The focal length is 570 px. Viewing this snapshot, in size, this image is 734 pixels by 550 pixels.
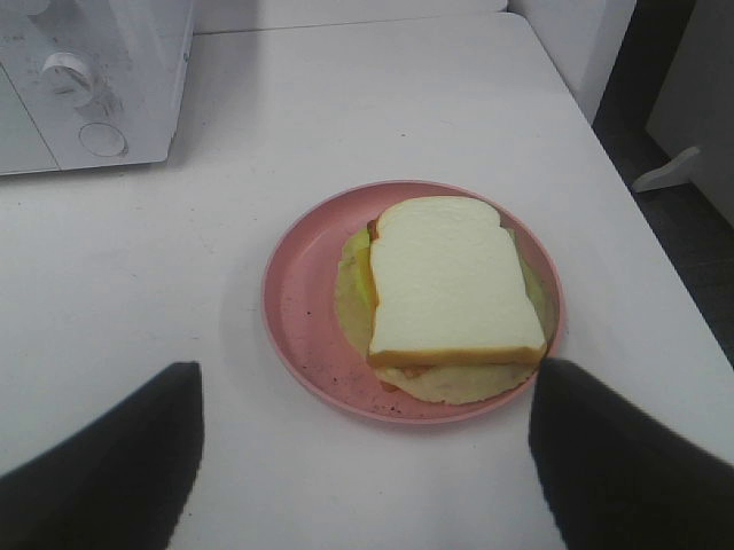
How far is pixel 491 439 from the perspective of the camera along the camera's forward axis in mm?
359

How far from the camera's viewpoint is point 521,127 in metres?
0.562

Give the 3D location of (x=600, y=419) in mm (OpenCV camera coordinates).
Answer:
(37, 27, 92)

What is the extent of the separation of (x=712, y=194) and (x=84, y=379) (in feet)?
4.474

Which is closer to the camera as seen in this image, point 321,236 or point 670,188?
point 321,236

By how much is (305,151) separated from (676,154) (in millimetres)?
1199

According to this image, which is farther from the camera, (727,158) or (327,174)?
(727,158)

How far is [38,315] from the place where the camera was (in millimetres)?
427

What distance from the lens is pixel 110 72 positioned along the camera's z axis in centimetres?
43.9

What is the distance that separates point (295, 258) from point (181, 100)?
0.873 feet

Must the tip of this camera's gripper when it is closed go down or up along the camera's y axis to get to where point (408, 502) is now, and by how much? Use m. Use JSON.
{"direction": "down", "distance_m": 0.115}

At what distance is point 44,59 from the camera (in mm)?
425

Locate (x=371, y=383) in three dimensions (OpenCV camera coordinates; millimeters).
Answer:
(3, 87, 381)

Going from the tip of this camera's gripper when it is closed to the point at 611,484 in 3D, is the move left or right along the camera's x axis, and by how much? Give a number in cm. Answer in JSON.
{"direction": "right", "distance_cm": 3.7}

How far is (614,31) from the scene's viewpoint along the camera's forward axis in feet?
1.807

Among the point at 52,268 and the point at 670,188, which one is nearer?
the point at 52,268

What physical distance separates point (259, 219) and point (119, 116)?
139mm

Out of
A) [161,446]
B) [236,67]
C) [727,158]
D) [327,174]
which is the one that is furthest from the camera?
[727,158]

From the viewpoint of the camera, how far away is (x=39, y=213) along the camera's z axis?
495 mm

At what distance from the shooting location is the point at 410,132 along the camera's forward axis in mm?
560

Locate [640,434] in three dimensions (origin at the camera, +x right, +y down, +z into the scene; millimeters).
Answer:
(41, 27, 87)

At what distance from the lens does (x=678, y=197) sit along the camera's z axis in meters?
1.419

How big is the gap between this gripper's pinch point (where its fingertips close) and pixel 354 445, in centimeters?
25.4

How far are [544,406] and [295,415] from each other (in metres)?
0.281

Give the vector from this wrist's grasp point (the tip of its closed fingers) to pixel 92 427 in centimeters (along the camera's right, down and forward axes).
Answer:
(-4.2, -0.4, -3.1)

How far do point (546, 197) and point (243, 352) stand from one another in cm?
28.6

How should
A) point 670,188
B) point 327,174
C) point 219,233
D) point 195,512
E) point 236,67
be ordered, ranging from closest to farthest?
point 195,512 < point 219,233 < point 327,174 < point 236,67 < point 670,188
